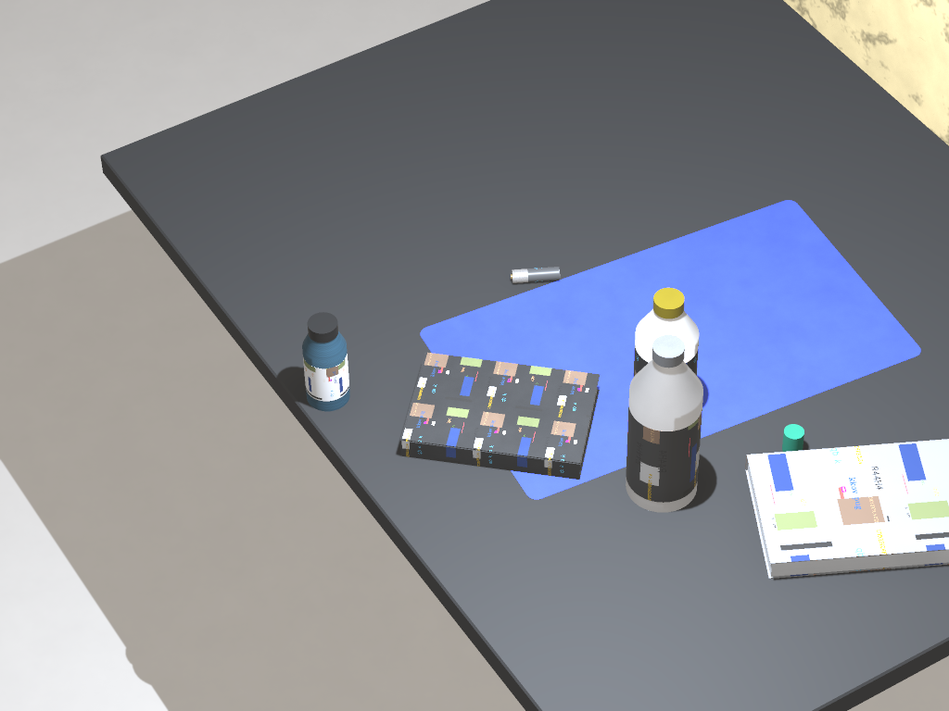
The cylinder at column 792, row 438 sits 9 ft from the camera.
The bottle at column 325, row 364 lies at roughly 9 ft from the camera.
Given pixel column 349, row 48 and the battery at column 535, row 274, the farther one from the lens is pixel column 349, row 48.
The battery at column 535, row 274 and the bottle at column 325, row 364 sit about 1 ft from each other.
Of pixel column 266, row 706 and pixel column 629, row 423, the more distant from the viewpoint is pixel column 266, row 706.
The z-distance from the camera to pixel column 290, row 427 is 12 ft.
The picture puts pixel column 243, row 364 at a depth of 12 ft.
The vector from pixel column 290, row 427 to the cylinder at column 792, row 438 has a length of 4 ft.
